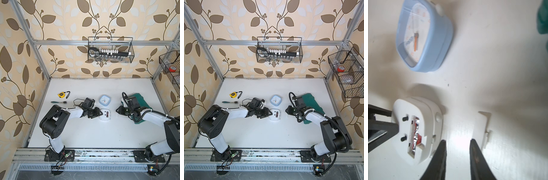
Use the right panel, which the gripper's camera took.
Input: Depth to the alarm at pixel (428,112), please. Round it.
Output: It's about 15 centimetres away.
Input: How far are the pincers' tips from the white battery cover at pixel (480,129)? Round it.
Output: About 5 centimetres from the white battery cover at pixel (480,129).
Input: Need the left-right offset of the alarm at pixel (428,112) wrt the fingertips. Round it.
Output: Looks like 4 centimetres to the left.
